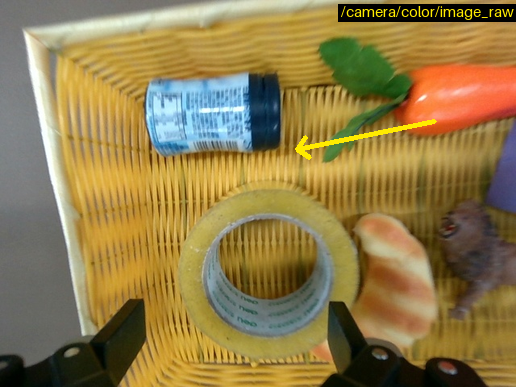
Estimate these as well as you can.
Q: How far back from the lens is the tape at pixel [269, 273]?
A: 24.9 centimetres, roughly.
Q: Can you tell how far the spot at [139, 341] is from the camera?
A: Around 14.2 centimetres.
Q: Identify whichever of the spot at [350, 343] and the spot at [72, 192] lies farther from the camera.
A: The spot at [72, 192] is farther.
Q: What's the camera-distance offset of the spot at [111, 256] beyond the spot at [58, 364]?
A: My estimate is 11.4 centimetres.
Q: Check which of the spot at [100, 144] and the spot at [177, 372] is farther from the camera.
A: It would be the spot at [177, 372].
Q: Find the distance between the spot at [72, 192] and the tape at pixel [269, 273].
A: ~15.0 centimetres
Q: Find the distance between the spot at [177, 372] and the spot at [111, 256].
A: 12.0 centimetres or so.
